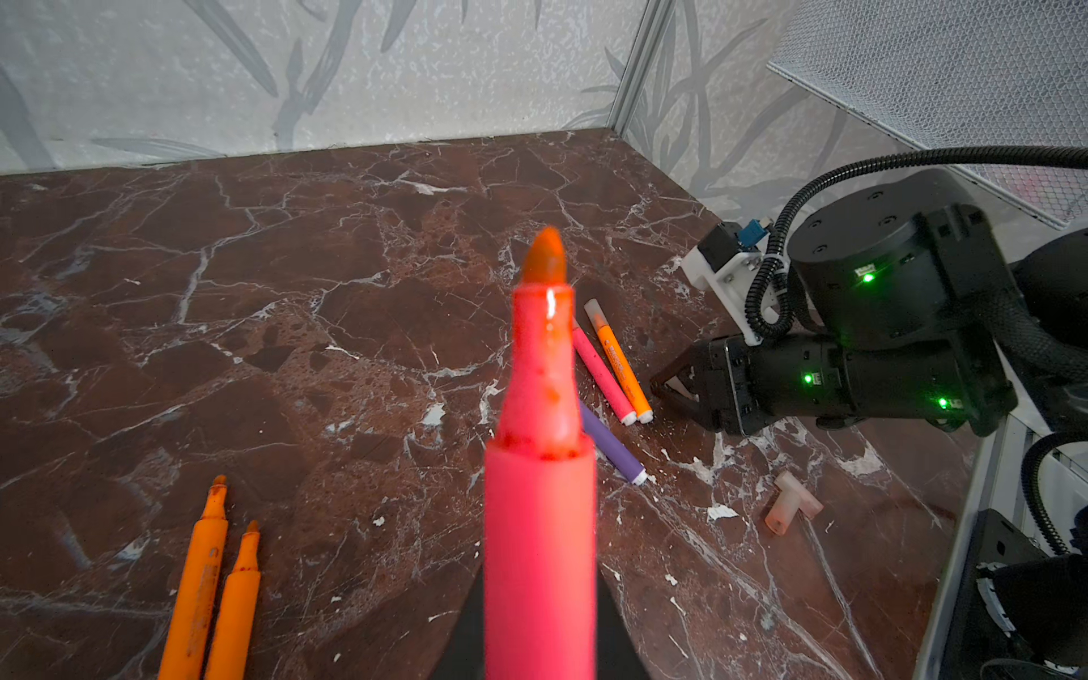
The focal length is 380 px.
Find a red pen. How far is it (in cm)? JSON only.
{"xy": [538, 459], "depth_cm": 4.5}
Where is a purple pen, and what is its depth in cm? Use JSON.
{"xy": [613, 449], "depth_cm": 30.7}
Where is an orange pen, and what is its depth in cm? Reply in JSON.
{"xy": [187, 638], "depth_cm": 18.3}
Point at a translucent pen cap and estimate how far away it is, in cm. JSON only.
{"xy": [595, 313], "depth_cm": 39.9}
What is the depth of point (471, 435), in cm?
29.6
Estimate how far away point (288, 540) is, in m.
0.23
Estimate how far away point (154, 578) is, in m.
0.20
